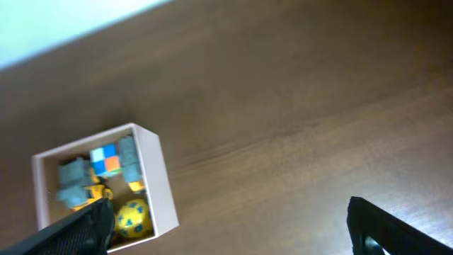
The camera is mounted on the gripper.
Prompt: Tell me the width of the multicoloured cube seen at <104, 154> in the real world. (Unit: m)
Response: About 0.055 m, judging by the image.

